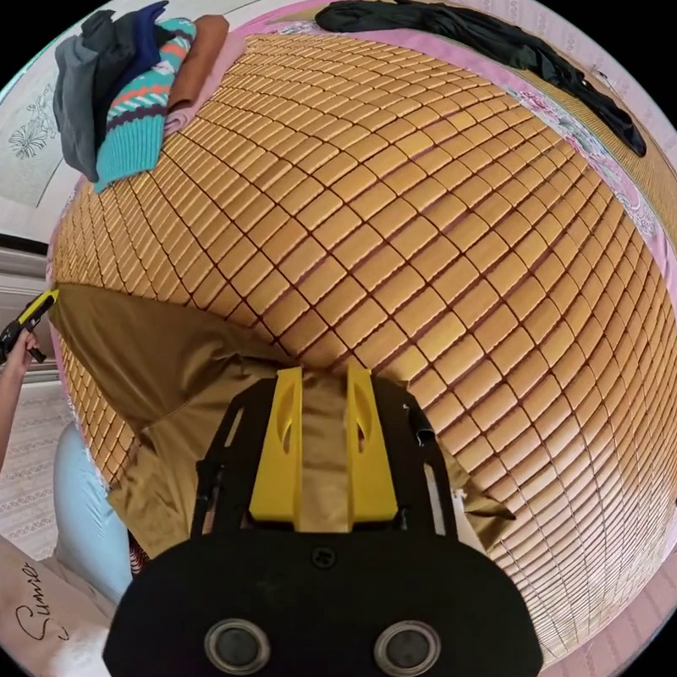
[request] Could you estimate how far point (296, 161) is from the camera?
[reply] 9.1 inches
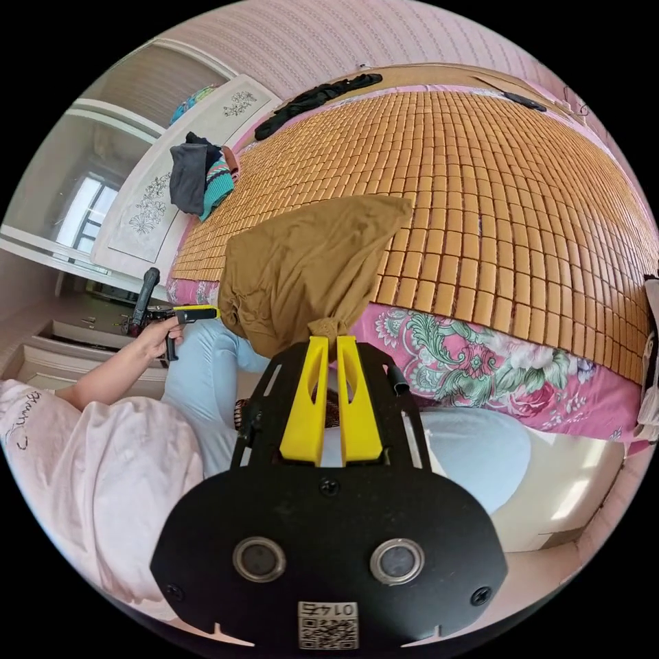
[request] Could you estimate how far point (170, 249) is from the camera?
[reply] 38.6 inches
